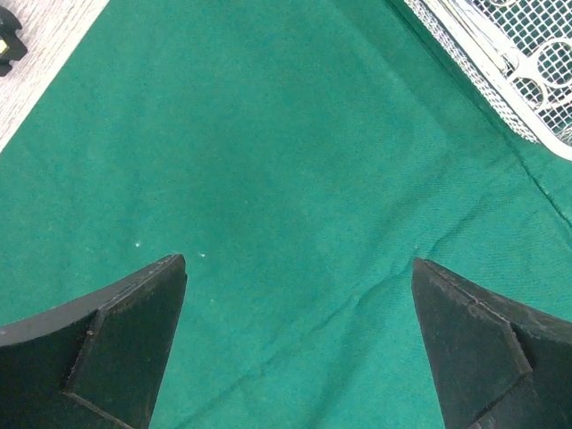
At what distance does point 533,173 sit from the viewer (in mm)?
266

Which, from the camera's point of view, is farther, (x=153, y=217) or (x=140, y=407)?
(x=153, y=217)

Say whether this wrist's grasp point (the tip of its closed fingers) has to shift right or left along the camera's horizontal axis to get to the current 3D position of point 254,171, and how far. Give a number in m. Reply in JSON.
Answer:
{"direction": "left", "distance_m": 0.029}

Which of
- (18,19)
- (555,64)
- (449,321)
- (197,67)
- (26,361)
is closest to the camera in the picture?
(26,361)

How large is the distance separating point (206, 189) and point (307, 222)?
0.087 meters

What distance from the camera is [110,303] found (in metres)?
0.096

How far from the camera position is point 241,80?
29.5 centimetres

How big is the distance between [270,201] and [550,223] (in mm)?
210

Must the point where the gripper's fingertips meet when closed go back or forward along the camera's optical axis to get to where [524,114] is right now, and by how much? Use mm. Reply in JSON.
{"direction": "forward", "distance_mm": 51}

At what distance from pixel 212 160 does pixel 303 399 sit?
230 millimetres

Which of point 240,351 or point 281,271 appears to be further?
point 240,351

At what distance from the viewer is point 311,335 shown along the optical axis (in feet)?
1.097

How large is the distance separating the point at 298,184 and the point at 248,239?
6.4 centimetres

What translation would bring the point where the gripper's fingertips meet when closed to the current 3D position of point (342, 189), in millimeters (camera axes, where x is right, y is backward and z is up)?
(40, -149, 38)

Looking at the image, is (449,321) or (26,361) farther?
(449,321)

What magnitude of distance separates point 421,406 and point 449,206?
0.590 feet

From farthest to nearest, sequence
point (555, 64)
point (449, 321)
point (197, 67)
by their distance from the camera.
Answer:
1. point (197, 67)
2. point (555, 64)
3. point (449, 321)

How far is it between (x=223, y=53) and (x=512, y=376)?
28.3 centimetres

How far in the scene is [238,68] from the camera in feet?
0.962

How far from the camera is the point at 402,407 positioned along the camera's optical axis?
333 mm

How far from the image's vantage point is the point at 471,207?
280 millimetres

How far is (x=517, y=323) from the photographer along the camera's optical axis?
7.8 cm

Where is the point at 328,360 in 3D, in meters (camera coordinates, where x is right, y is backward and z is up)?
(0.038, -0.337, -0.129)

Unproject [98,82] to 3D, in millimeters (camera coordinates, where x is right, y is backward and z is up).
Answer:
(-152, -321, 108)

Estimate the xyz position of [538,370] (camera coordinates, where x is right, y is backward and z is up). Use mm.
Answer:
(46, -67, -28)

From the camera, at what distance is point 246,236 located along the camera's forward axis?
1.067 feet

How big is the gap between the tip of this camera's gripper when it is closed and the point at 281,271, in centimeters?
17.9
